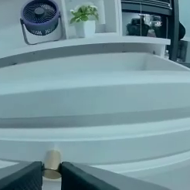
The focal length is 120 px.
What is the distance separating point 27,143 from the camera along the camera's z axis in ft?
0.343

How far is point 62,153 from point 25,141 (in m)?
0.043

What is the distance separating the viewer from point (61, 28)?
1.585 feet

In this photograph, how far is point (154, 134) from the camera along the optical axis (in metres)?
0.132

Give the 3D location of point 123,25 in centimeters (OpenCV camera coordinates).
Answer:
(35.7, -77.4, 131.2)

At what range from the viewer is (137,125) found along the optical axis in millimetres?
130

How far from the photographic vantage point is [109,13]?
2.210ft

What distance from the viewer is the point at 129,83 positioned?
4.38 inches

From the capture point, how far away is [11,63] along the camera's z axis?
303 millimetres

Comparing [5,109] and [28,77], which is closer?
[5,109]

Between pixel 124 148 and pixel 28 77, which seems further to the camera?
pixel 28 77

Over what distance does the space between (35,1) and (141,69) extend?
48.6cm

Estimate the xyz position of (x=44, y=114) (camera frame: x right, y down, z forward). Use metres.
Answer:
(-0.047, 0.019, 0.103)

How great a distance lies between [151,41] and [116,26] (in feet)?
1.183

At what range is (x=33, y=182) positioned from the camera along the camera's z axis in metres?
0.071

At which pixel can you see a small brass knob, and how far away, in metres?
(52, 159), 0.101 metres

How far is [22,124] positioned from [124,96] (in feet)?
0.349

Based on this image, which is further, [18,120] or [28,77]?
[28,77]
